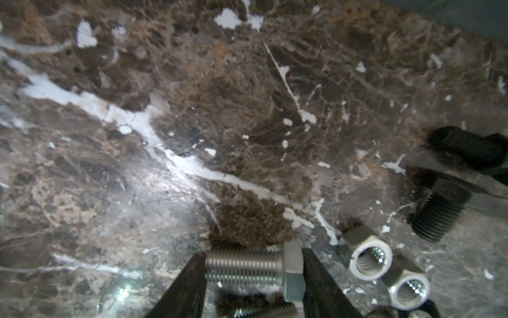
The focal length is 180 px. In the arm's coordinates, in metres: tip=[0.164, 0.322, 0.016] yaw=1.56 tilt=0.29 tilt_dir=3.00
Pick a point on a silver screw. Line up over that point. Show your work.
Silver screw: at (247, 266)
Going straight down, the gripper lands at: (254, 259)
Offset right in the image ~ -0.004 m
Offset up in the image ~ 0.001 m
Image right, in the arm's axes = (cos(yaw), sin(yaw)) = (cos(1.56), sin(1.56)) = (0.011, 1.000)
Image up, in the arm's axes = (-sin(yaw), cos(yaw)) = (-1.000, 0.011)
Move = offset right * image right + offset up * image up = -0.004 * (0.011, 1.000) + 0.001 * (-1.000, 0.011) = (-0.001, -0.004) m
Goal = tip + move = (0.164, 0.322) + (-0.001, -0.004) = (0.163, 0.318) m
Length of the move = sqrt((-0.001)**2 + (-0.004)**2) = 0.004 m
Lined up already (within 0.02 m)? 0.004 < 0.02, so yes
